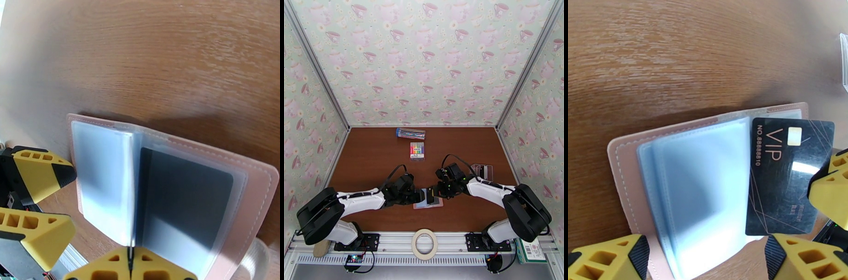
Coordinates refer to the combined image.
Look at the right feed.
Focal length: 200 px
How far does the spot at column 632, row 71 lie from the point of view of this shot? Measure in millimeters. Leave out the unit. 80
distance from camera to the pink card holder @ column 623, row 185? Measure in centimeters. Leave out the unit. 8.0
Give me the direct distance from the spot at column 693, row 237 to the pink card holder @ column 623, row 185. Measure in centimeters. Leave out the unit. 5.1
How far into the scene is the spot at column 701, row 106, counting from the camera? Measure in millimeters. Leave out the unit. 103
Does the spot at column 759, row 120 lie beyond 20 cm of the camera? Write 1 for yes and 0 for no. 0
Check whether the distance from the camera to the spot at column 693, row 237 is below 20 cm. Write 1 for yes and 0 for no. 1
